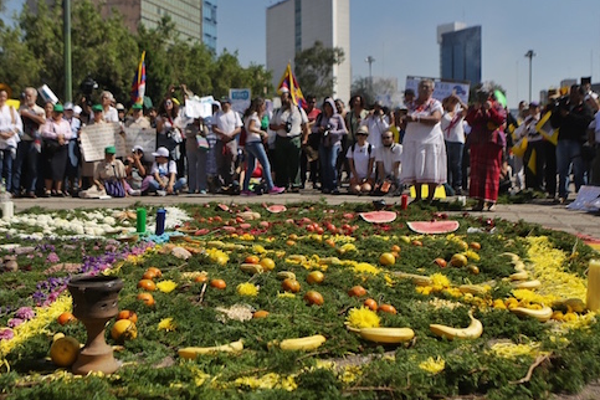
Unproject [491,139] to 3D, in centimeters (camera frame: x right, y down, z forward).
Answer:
(290, -92, 968)

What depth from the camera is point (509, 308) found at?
155 inches

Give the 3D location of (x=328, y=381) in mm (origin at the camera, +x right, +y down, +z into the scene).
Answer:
(115, 755, 2650)

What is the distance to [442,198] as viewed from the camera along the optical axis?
11168mm

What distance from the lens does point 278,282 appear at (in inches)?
176

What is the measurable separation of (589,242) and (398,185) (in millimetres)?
6660

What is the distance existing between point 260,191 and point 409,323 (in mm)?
9553

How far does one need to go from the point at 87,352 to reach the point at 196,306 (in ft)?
3.48

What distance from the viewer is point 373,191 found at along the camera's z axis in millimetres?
12910

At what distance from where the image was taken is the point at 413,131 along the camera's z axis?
10256 mm

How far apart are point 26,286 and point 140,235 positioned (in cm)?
226

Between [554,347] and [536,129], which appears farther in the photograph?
[536,129]

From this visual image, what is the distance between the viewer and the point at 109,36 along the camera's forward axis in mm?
36232

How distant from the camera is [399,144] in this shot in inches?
525

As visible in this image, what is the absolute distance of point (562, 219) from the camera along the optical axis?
9364 mm

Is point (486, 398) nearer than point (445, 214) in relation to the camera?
Yes

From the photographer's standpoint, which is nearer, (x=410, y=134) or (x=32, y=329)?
(x=32, y=329)

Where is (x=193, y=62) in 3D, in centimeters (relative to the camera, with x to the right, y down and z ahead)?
(-897, -1153, 5125)

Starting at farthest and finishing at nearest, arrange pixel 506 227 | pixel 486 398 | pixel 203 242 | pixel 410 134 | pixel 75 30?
pixel 75 30, pixel 410 134, pixel 506 227, pixel 203 242, pixel 486 398

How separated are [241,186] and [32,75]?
83.7 ft

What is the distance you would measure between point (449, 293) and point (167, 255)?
2.42 meters

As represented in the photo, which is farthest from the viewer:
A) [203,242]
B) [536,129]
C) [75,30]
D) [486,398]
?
[75,30]

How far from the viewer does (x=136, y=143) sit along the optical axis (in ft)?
42.7
